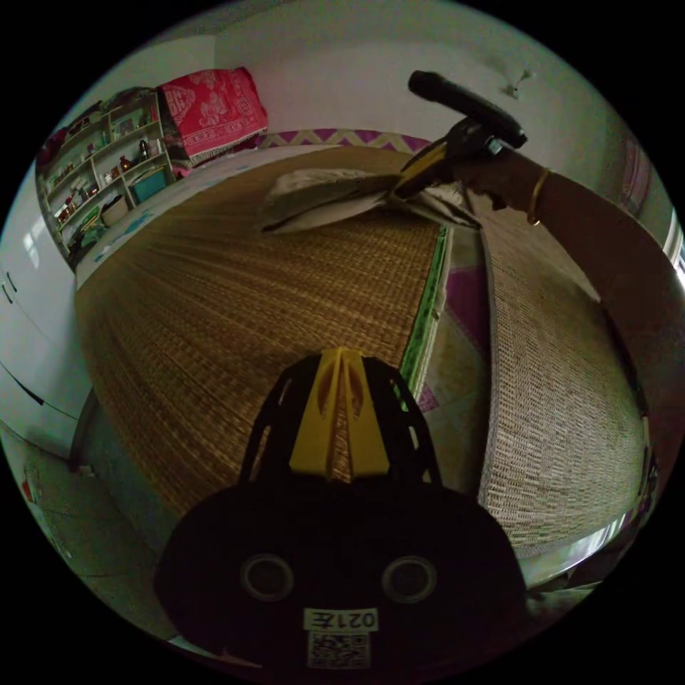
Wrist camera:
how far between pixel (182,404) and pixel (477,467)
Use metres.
Estimated: 0.314 metres.

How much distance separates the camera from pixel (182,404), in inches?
I'd say 6.3 inches.

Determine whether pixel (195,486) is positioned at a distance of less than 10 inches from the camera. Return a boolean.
true

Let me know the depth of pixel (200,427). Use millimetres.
Somewhere near 152 millimetres.

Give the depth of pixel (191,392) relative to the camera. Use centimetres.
Pixel (191,392) sits about 16.6 centimetres away.

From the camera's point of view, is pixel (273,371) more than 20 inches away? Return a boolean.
false

